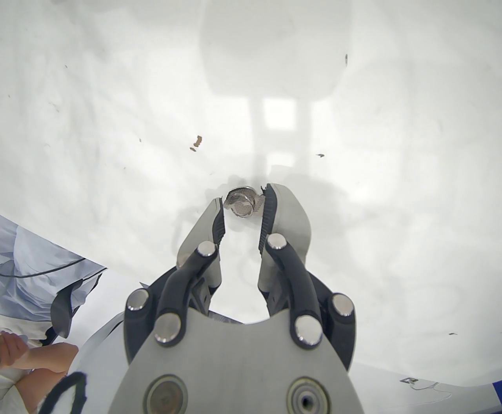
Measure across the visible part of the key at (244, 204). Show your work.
Physical size ≈ 2.2 cm
Edges: (239, 217), (251, 187)
Apparent size = √((251 - 239)² + (217 - 187)²) = 32 px
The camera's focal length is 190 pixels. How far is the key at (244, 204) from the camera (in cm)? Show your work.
Depth = focal length · physical size / apparent size = 190 · 2.2 / 32 = 13.1 cm
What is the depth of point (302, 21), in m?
0.079
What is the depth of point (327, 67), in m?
0.086
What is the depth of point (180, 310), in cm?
6.2
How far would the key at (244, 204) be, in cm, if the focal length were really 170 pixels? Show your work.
Depth = focal length · physical size / apparent size = 170 · 2.2 / 32 = 11.7 cm
